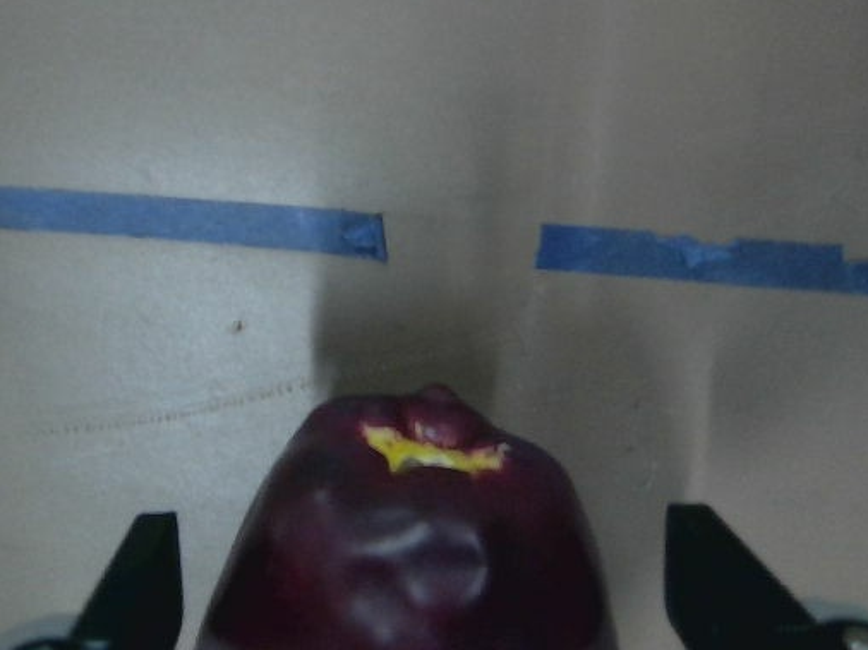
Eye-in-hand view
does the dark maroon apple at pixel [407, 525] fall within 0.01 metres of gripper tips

No.

